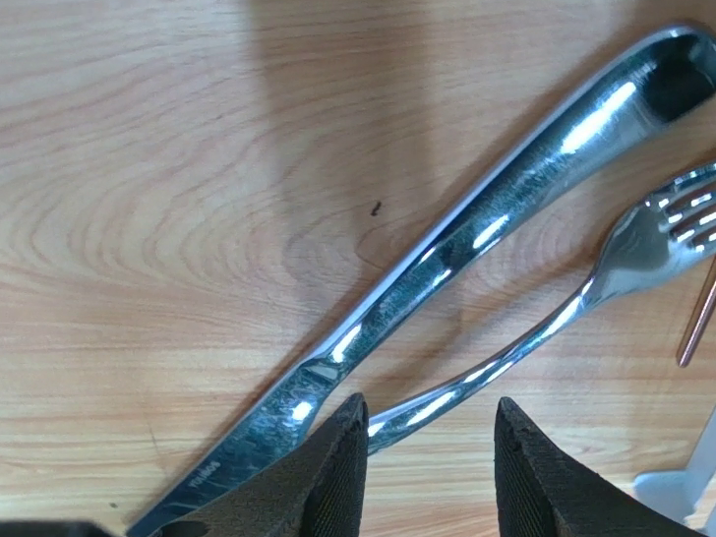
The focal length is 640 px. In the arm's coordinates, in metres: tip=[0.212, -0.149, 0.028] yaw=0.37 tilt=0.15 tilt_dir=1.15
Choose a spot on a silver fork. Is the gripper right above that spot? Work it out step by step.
Silver fork: at (676, 228)
Going straight down, the gripper lands at: (422, 338)
Error right in the picture ≈ 0.056 m
Error up in the picture ≈ 0.035 m
Picture right, in the arm's axes = (cos(yaw), sin(yaw)) = (cos(0.37), sin(0.37)) = (0.932, 0.362)
Picture up, in the arm's axes = (-sin(yaw), cos(yaw)) = (-0.362, 0.932)
Move = error right × picture right + error up × picture up = 0.056 × (0.932, 0.362) + 0.035 × (-0.362, 0.932) = (0.040, 0.053) m
Target = tip + move = (0.212, -0.149) + (0.040, 0.053) = (0.252, -0.096) m
Distance to move = √(0.040² + 0.053²) = 0.066 m
Lined up (within 0.02 m)? 0.066 ≥ 0.02, so no
